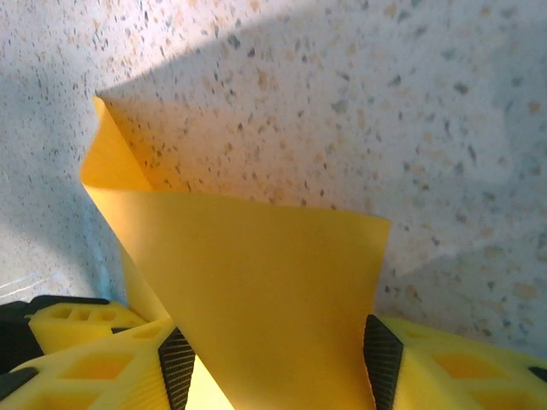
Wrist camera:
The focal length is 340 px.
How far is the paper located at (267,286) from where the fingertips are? 0.020 metres.
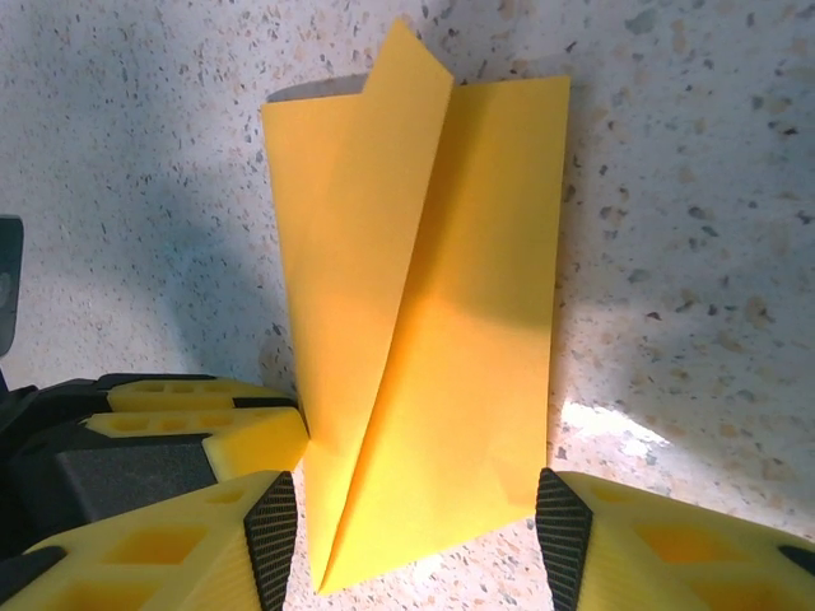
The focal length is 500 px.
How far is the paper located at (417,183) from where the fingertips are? 0.066 metres.
